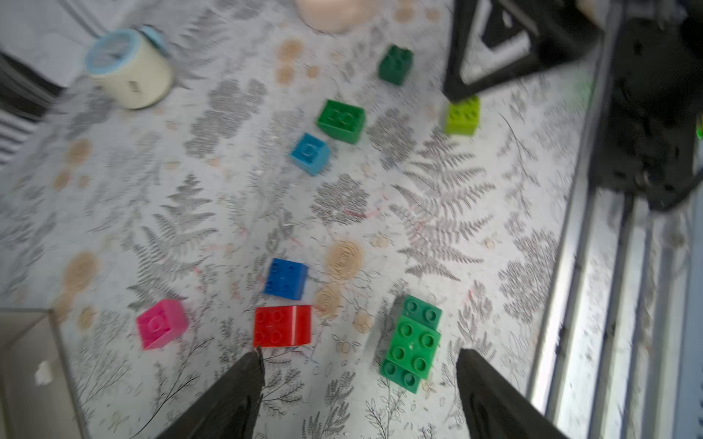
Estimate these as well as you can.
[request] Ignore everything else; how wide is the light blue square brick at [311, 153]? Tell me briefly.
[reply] Something like 3.7 cm.
